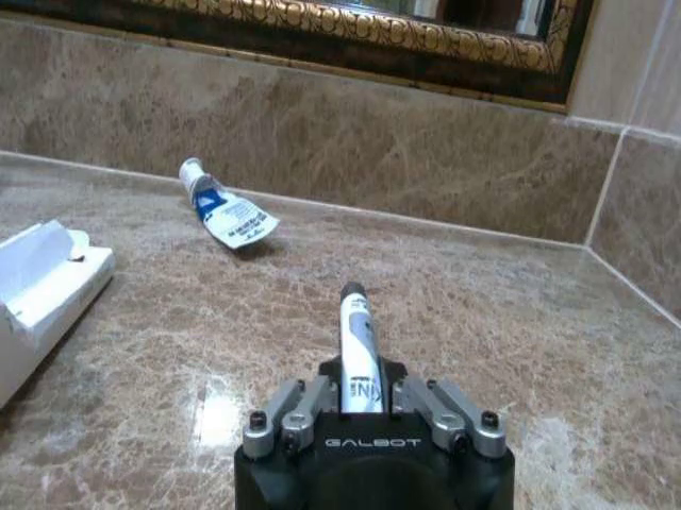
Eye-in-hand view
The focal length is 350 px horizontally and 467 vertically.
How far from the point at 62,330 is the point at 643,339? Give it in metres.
approx. 0.455 metres

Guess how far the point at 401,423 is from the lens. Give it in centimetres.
approx. 13.5 centimetres

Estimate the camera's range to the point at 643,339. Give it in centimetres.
approx. 31.0 centimetres

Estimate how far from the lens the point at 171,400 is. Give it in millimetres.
approx. 195 millimetres

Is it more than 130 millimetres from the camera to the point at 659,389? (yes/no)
yes

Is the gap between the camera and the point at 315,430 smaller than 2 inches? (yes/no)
no

